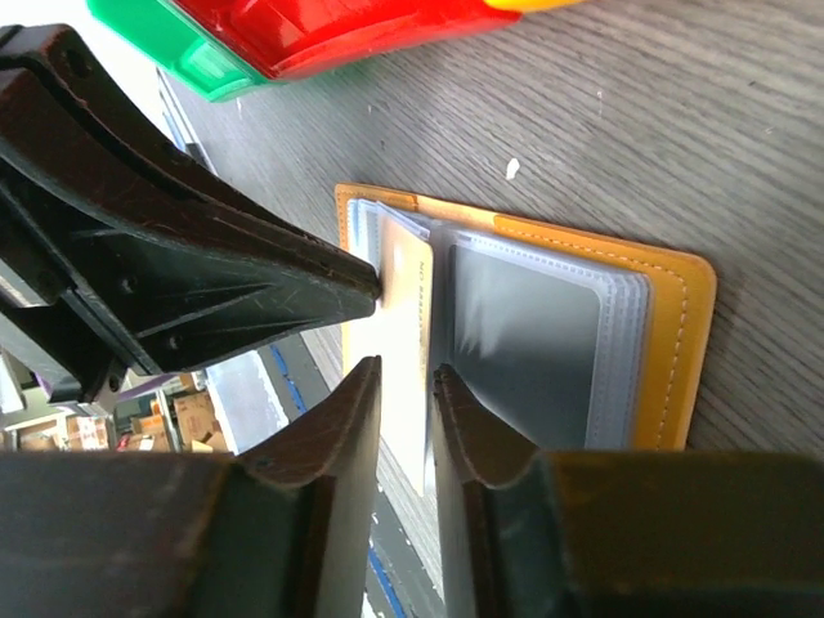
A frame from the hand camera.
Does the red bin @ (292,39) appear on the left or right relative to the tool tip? left
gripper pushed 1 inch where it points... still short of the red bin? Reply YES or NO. YES
